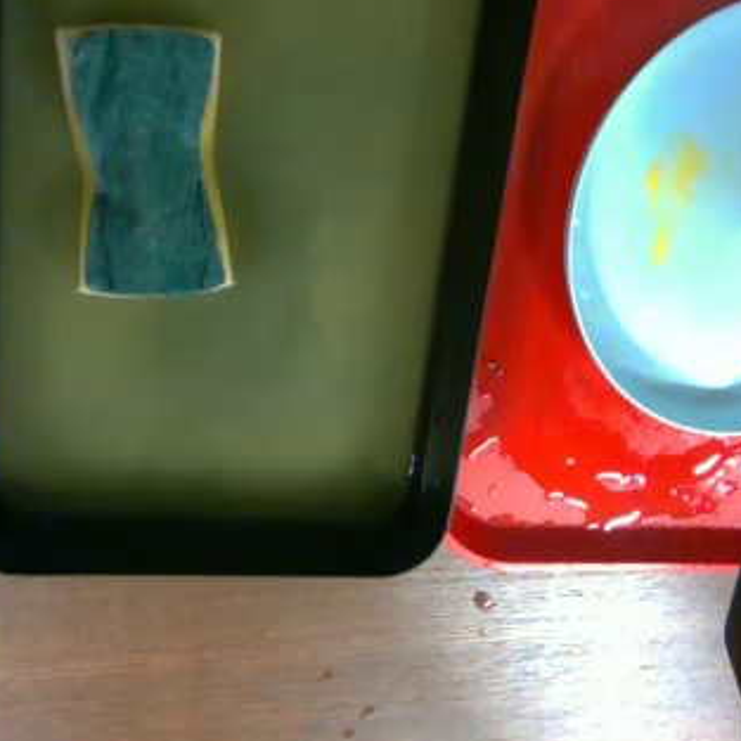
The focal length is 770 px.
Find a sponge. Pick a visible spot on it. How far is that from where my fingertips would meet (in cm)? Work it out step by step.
Where the fingertips would meet: pixel (350, 605), depth ≈ 9.5 cm
Sponge: pixel (136, 69), depth ≈ 25.4 cm
Forward = object depth − fingertip depth = 25.4 − 9.5 = 15.9 cm
Right of the fingertips ≈ -7.3 cm
Down from the fingertips ≈ -12.1 cm
Straight-line distance = √(forward² + right² + down²) = √(15.9² + (-7.3)² + (-12.1)²) = 21.3 cm
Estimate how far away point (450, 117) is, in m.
0.304
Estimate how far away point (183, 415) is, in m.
0.315
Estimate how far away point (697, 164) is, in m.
0.330
